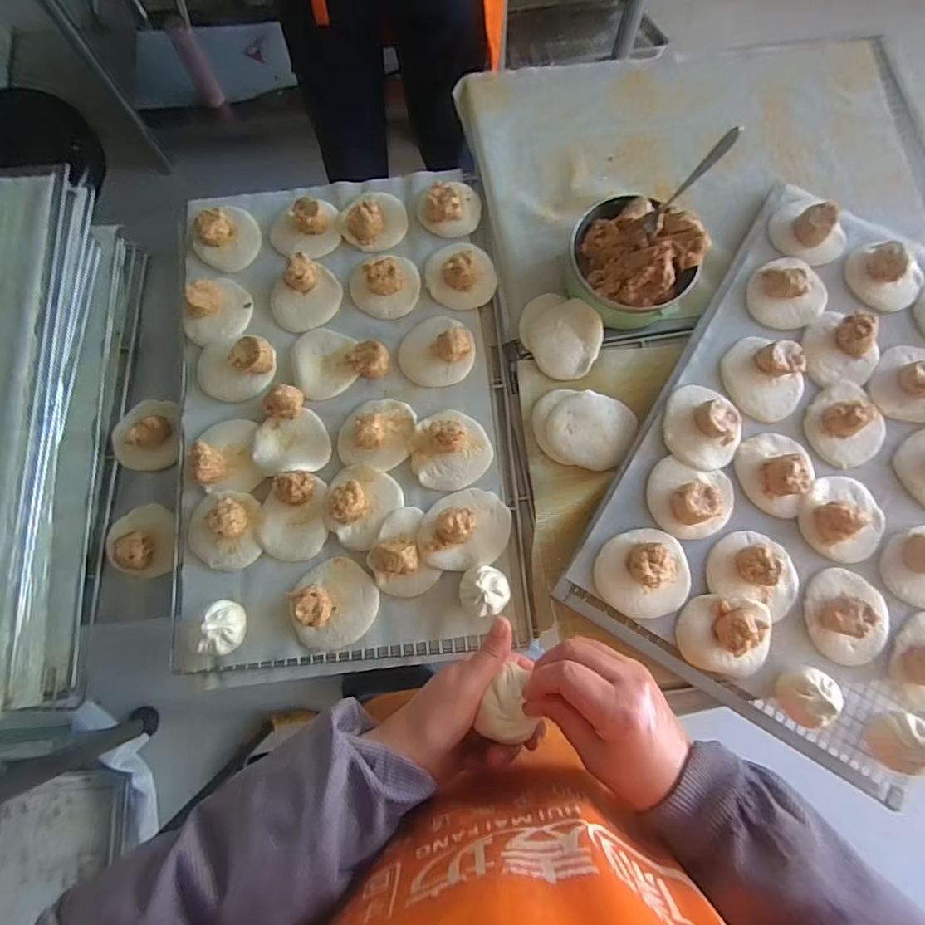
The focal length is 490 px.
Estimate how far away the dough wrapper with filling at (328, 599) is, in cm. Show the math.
Edges: (333, 557), (333, 652)
True size ≈ 10.2 cm
Apparent size = 652 - 557 = 95 px
Depth = focal length · true size / apparent size = 490 · 10.2 / 95 = 52.6 cm
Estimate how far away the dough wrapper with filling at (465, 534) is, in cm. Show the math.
Edges: (419, 530), (511, 530)
True size ≈ 10.1 cm
Apparent size = 511 - 419 = 92 px
Depth = focal length · true size / apparent size = 490 · 10.1 / 92 = 53.8 cm
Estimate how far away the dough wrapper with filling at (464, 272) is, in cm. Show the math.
Edges: (422, 276), (496, 276)
True size ≈ 9.1 cm
Apparent size = 496 - 422 = 74 px
Depth = focal length · true size / apparent size = 490 · 9.1 / 74 = 60.3 cm
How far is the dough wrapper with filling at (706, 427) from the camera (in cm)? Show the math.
Edges: (700, 386), (700, 471)
True size ≈ 9.2 cm
Apparent size = 471 - 386 = 85 px
Depth = focal length · true size / apparent size = 490 · 9.2 / 85 = 53.0 cm
